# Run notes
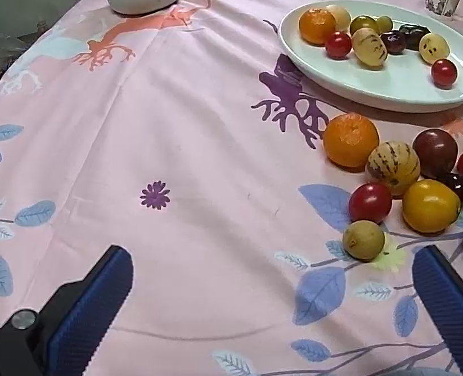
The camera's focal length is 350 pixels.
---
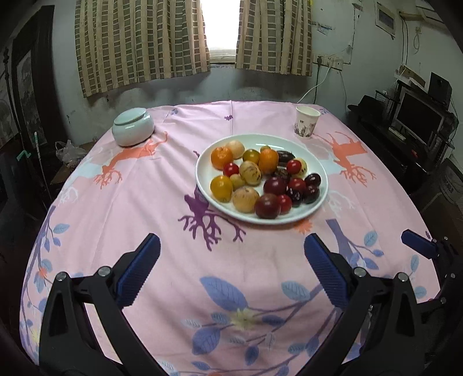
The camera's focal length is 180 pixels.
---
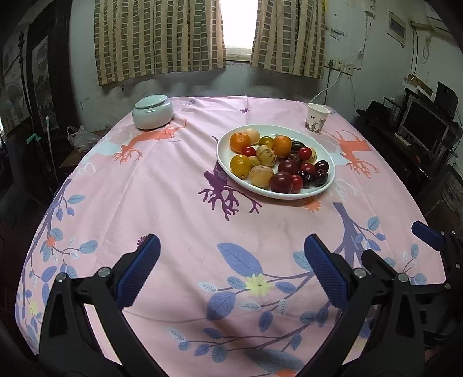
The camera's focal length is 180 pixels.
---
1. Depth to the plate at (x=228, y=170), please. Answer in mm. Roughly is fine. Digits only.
301
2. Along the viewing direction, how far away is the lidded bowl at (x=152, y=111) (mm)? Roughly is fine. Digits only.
459
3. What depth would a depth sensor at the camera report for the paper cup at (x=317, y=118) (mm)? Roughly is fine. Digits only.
449
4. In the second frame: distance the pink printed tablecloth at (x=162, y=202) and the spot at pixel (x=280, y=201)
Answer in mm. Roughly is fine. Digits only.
207
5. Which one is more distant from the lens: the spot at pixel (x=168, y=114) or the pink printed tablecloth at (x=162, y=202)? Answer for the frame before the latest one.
spot at pixel (x=168, y=114)
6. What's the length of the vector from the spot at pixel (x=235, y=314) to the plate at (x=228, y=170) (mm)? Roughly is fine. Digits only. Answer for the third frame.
220
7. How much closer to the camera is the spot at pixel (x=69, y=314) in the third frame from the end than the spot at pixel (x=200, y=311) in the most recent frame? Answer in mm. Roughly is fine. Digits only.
90
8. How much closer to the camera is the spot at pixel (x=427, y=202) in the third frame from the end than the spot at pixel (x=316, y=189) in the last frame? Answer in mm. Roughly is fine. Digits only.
104
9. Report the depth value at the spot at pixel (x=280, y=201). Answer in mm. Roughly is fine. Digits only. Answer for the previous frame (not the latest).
265
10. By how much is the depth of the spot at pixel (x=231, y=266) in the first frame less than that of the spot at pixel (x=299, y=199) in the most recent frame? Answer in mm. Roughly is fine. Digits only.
80
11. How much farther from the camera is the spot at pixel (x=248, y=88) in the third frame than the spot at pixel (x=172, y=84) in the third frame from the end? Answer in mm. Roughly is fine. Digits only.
707
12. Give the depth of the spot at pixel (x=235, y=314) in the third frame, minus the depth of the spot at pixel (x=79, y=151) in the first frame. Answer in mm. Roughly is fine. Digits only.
-135
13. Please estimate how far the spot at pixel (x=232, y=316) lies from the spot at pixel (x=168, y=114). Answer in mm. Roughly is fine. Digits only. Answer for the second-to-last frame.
646
